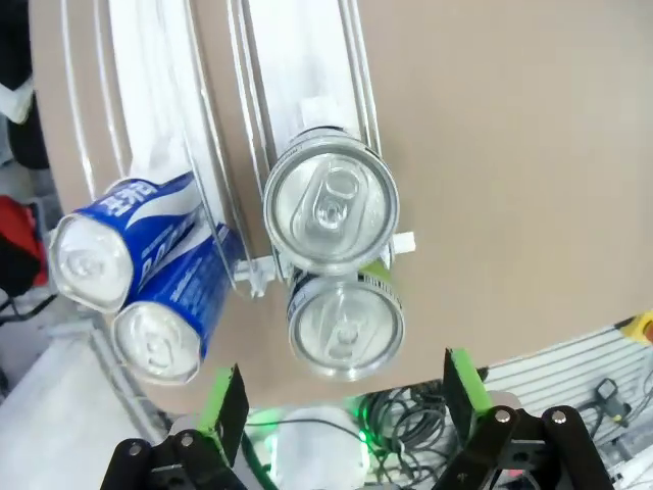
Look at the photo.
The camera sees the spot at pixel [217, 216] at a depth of 0.283m.
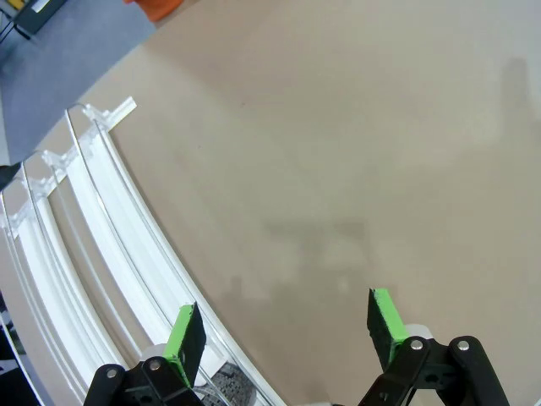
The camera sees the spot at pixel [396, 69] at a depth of 0.248m.
